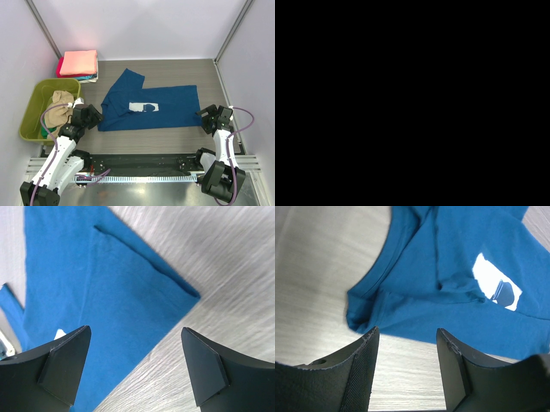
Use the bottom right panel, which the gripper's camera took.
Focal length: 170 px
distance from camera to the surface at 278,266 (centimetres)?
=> Around 18.1 centimetres.
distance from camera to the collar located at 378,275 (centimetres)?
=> Around 23.2 centimetres.
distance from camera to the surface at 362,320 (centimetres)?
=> Around 23.3 centimetres.
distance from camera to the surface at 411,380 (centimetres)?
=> Around 29.9 centimetres.
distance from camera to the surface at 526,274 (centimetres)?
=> Around 39.9 centimetres.
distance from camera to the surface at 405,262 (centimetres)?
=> Around 24.6 centimetres.
